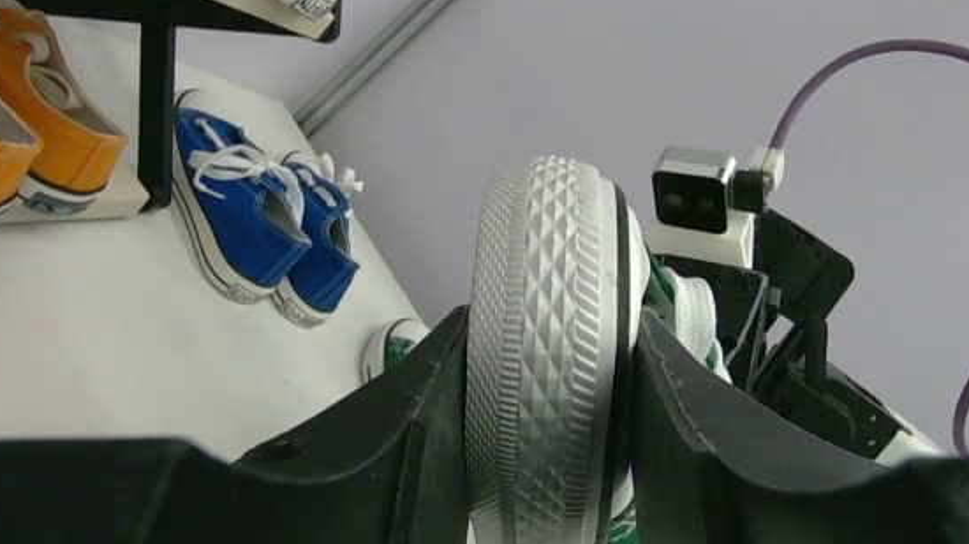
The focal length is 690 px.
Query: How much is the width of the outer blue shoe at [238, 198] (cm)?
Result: 9.8
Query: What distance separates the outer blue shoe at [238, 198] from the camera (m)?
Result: 0.591
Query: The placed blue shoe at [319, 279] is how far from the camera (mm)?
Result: 616
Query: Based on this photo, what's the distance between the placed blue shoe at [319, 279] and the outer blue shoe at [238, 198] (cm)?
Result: 9.8
